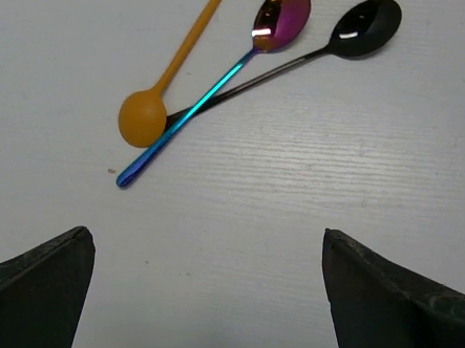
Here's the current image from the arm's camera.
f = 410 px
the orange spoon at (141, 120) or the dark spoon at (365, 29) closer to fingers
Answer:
The orange spoon.
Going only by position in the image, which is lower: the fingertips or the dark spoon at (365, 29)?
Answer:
The fingertips.
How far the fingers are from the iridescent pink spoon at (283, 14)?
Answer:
22.6 centimeters.
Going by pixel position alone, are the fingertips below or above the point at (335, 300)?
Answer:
Above.
